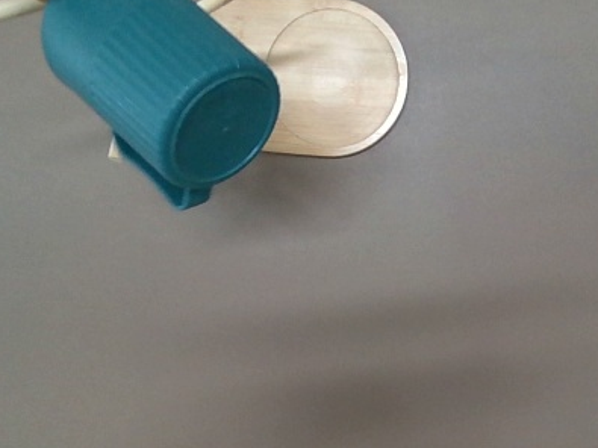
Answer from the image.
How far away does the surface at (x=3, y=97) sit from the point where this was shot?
59.2 cm
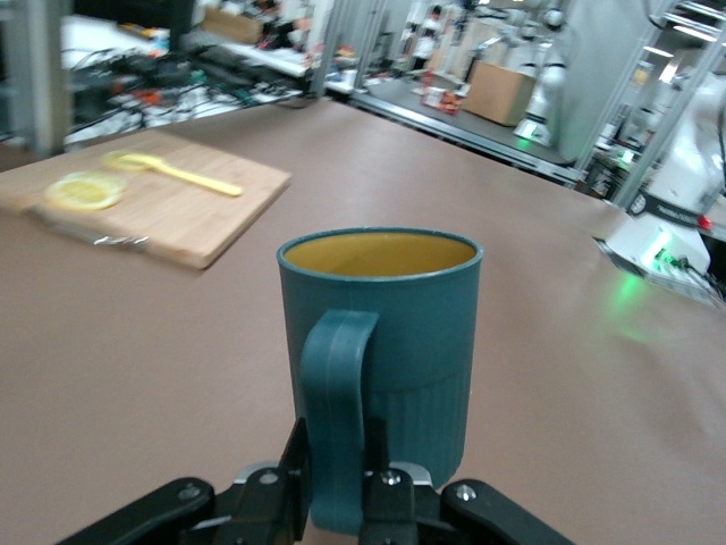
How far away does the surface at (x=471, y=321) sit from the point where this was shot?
15.7 cm
